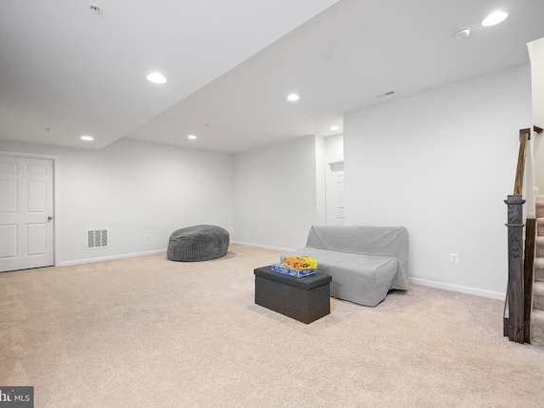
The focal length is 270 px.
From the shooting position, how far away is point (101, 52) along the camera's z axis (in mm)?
2015

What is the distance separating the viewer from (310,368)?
1.81m

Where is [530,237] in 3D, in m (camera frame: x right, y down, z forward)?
(2.38, 0.31, 2.49)

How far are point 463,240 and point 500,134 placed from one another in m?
1.25

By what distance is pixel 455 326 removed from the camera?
2374 mm

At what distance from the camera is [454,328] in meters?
2.34

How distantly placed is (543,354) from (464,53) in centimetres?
261

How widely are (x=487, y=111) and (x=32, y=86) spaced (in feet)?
15.5

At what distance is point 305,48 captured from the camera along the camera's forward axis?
8.11 ft

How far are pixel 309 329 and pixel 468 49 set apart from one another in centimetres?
296

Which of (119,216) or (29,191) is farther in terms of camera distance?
(119,216)

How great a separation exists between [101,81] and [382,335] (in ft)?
10.9

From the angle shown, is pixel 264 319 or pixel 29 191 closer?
pixel 264 319

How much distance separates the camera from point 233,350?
204cm

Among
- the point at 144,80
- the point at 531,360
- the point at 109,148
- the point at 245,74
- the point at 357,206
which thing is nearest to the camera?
the point at 531,360

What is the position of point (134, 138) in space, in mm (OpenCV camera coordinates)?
(-2894, -1390, 5747)

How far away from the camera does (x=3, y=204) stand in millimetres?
4617

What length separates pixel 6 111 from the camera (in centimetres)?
325

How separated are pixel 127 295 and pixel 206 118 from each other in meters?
2.84

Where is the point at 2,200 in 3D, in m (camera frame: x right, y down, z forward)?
(-4.53, -0.07, 4.61)

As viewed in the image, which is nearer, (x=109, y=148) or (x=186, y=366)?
(x=186, y=366)

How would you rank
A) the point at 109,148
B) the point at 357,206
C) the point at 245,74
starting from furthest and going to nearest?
1. the point at 109,148
2. the point at 357,206
3. the point at 245,74

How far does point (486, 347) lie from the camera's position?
6.65 feet
